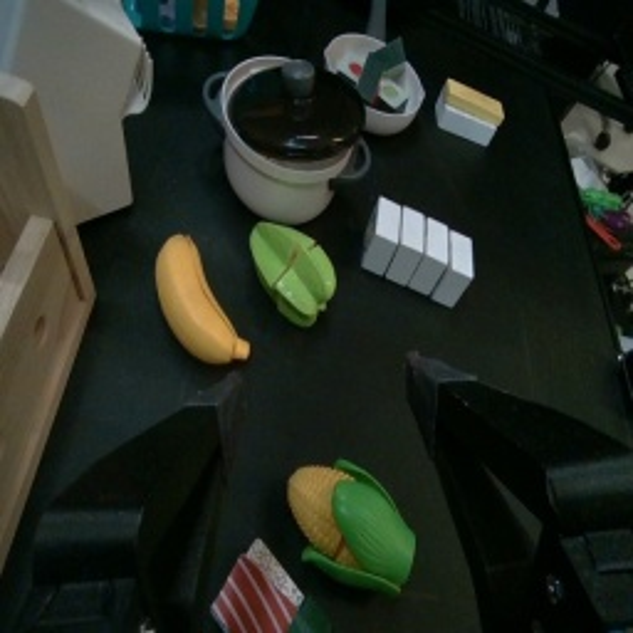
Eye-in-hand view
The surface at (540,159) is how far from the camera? Roughly 51.1cm
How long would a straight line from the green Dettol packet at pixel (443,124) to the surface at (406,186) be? No green Dettol packet visible
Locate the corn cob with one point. (344,527)
